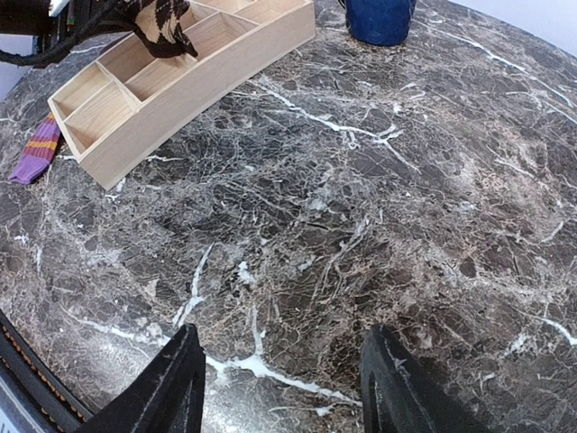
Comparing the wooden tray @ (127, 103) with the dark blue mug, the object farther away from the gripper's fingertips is the dark blue mug.
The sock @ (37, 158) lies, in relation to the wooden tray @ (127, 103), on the left side of it in the image.
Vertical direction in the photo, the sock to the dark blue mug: up.
